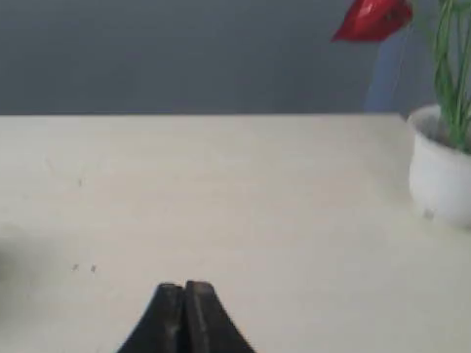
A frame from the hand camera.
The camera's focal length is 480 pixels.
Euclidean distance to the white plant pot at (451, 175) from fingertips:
422mm.
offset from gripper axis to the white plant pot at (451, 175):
254mm to the right; 76mm down.
